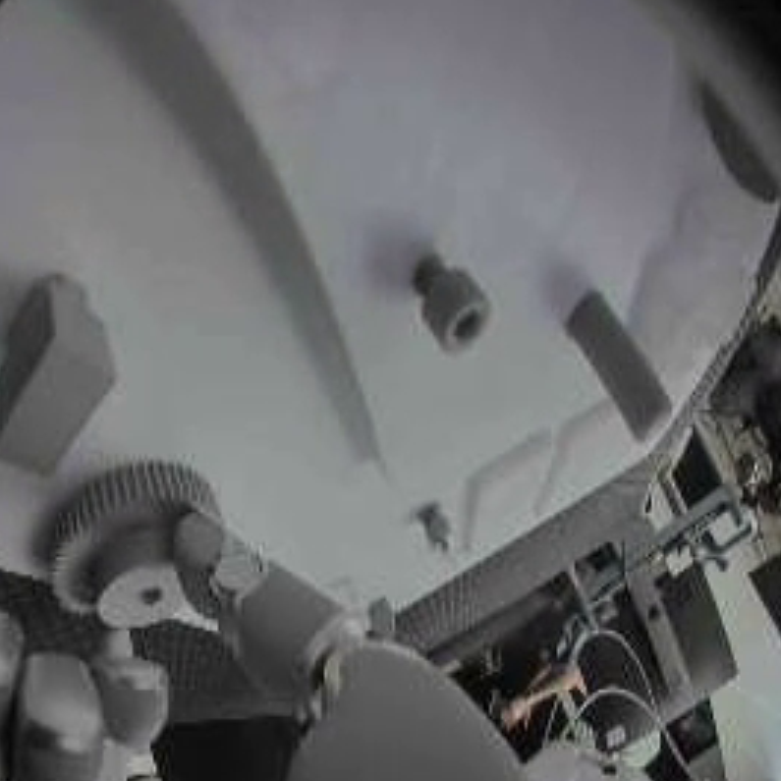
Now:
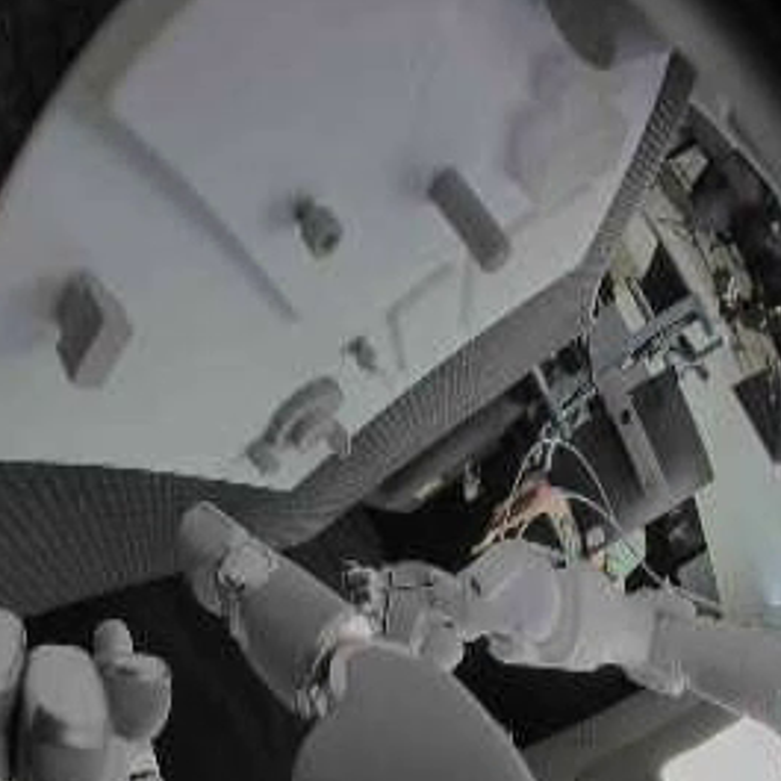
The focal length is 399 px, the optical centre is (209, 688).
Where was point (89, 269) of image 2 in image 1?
[69, 275]
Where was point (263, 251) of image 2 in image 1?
[357, 324]
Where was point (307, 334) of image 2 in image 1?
[381, 483]
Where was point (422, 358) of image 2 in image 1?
[491, 536]
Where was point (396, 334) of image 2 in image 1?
[471, 507]
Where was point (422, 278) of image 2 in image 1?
[516, 442]
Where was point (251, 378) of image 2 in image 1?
[300, 526]
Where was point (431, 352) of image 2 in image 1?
[502, 530]
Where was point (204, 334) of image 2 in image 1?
[248, 444]
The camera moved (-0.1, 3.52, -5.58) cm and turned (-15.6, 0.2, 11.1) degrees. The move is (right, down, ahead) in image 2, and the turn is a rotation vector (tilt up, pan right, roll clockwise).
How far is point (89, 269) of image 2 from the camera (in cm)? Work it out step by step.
In image 1: (69, 275)
Lens distortion: too large to triangulate
Depth ~ 9.3 cm
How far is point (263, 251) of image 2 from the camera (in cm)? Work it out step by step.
In image 1: (357, 324)
Lens distortion: too large to triangulate
Depth ~ 10.6 cm
